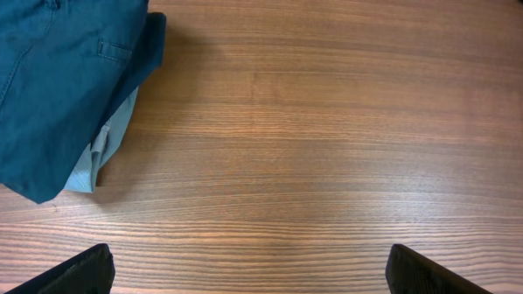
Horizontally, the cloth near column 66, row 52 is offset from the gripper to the left.
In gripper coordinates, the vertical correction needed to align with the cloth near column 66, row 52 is 0.047 m up.
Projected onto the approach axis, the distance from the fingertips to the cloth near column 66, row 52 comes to 0.186 m.
